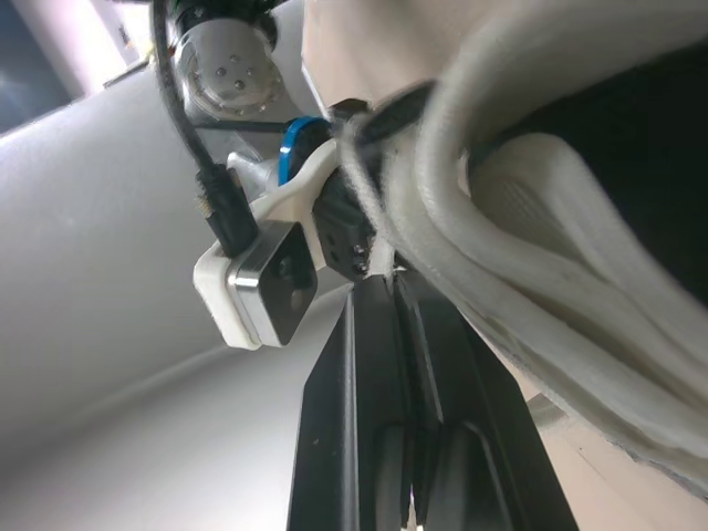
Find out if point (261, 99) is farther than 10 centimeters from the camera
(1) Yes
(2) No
1
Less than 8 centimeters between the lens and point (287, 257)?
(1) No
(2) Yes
1
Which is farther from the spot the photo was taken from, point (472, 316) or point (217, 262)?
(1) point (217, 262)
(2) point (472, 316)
1
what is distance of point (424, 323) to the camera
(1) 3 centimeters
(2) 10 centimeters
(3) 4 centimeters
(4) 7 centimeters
4
